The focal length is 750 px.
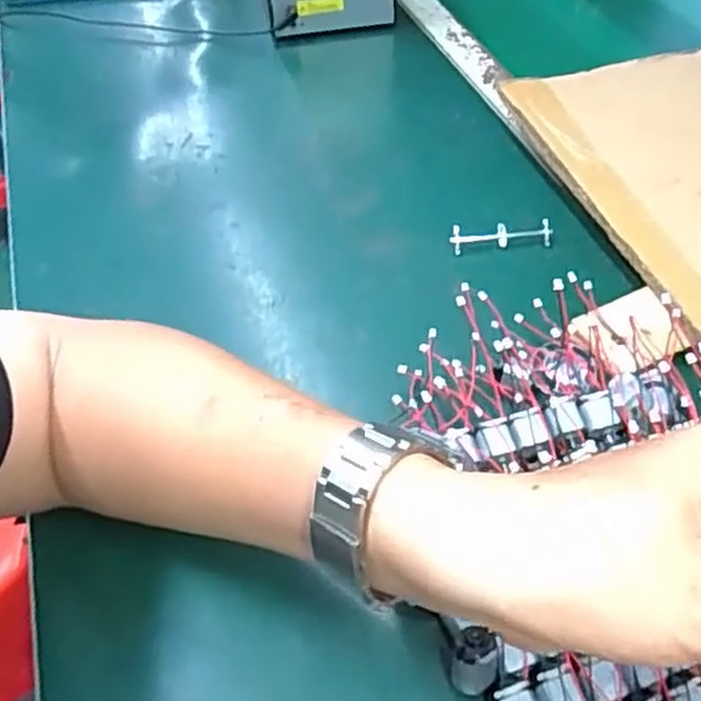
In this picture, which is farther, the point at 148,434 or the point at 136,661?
the point at 136,661

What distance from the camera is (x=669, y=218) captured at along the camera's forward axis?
498mm

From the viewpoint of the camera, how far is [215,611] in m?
0.39

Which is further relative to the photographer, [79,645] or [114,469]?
[79,645]

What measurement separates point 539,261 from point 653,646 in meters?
0.34

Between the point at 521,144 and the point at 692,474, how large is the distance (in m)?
0.42

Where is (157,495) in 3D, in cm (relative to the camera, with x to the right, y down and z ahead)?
(-8.2, 6.0, 34.3)

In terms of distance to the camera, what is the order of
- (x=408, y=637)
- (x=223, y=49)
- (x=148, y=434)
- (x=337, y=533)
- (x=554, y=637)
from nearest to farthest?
(x=554, y=637) → (x=337, y=533) → (x=148, y=434) → (x=408, y=637) → (x=223, y=49)

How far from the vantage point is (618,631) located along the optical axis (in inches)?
8.55

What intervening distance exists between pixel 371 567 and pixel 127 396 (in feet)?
0.45

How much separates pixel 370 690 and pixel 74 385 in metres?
0.19

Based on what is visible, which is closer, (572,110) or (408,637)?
(408,637)

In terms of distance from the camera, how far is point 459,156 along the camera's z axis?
581mm

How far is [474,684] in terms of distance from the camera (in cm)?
34.7

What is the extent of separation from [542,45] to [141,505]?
801mm

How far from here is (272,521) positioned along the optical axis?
0.992 feet

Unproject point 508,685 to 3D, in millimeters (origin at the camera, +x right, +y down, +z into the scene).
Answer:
(70, 141, 348)

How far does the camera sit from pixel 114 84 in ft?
2.33

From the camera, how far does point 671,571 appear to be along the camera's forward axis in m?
0.22

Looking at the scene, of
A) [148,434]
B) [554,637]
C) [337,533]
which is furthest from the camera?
[148,434]

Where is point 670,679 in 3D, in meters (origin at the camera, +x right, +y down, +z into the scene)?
(0.139, 0.139, 0.343)

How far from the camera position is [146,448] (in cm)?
33.2

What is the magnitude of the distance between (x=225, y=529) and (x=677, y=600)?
0.610 feet
